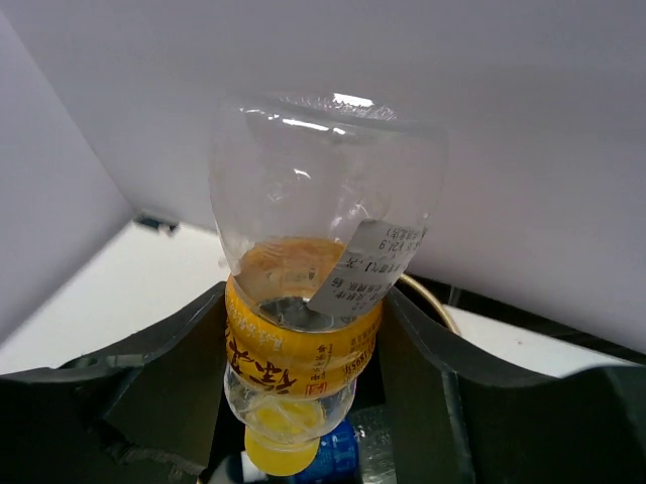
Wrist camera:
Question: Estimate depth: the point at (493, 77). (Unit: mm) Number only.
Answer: 383

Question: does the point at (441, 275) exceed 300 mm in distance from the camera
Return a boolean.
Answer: True

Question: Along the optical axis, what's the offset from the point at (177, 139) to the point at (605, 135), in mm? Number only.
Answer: -277

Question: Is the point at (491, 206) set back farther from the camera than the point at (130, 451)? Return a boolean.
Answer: True

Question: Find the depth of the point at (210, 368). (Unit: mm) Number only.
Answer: 113

